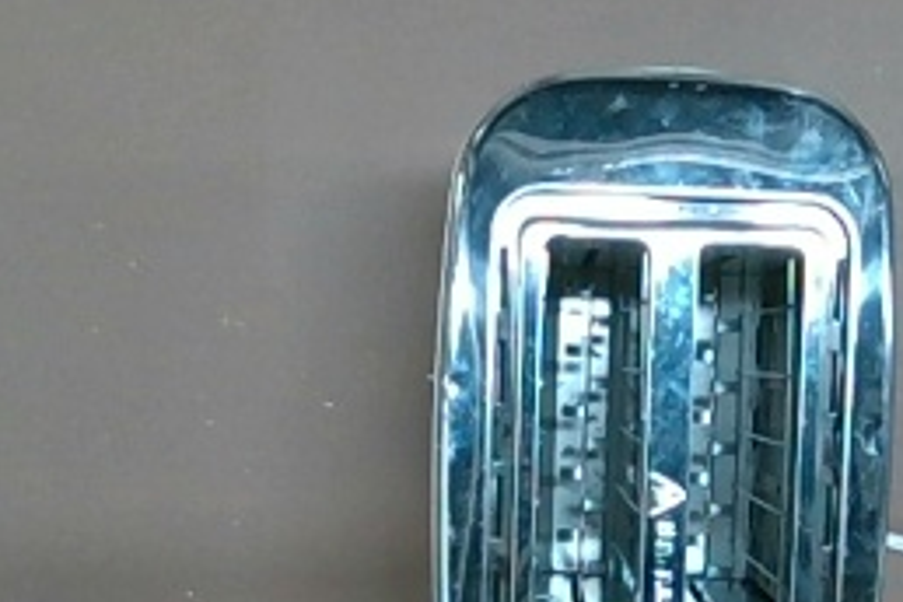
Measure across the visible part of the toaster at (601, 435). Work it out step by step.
Physical span ≈ 15.4 cm
Edge pixels: (436, 432), (891, 442)
Apparent span = √((891 - 436)² + (442 - 432)²) = 455 px
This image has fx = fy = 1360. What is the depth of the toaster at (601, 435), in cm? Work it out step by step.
Depth = focal length × physical span / apparent span = 1360 × 15.4 / 455 = 46.0 cm
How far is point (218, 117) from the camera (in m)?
0.61
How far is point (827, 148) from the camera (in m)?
0.45
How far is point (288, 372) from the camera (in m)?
0.62
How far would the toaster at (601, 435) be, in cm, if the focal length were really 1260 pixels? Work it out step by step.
Depth = focal length × physical span / apparent span = 1260 × 15.4 / 455 = 42.6 cm
